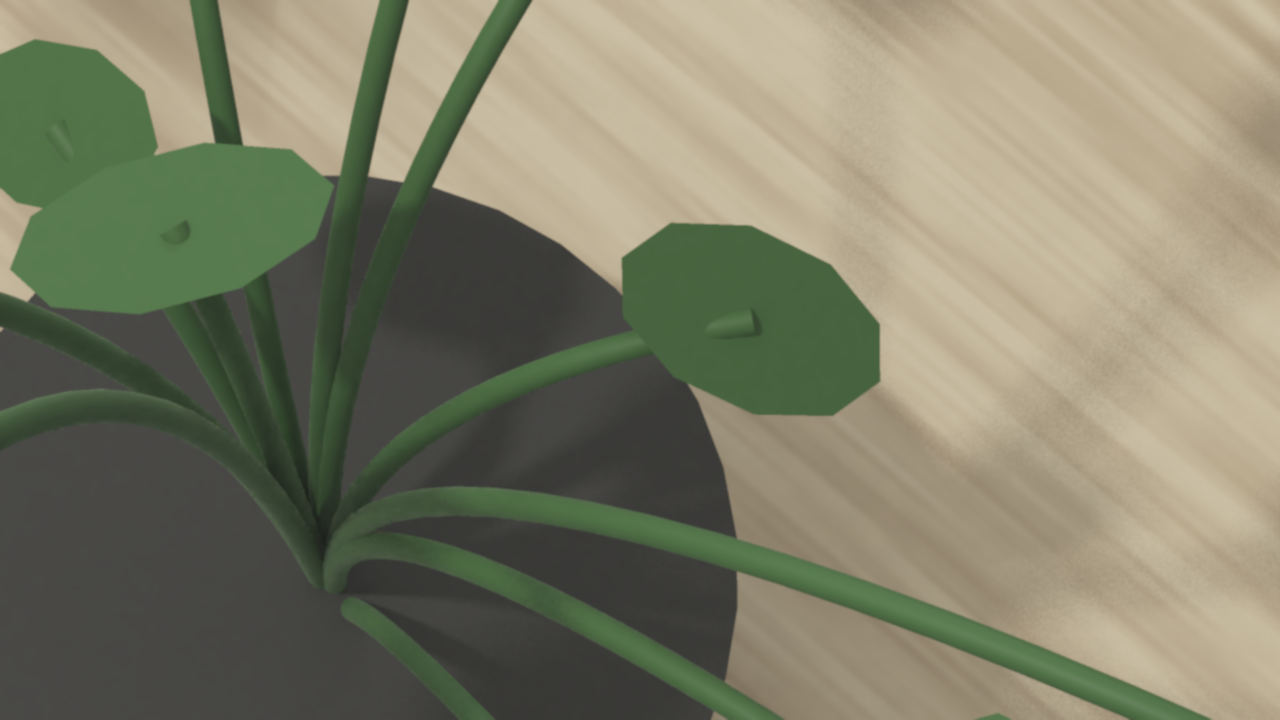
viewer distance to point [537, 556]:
73 centimeters.
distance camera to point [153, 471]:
73 centimeters.
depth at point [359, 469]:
73 centimeters.
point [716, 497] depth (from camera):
73 centimeters.
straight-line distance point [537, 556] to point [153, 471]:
7 centimeters.
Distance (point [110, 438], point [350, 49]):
17 centimeters.
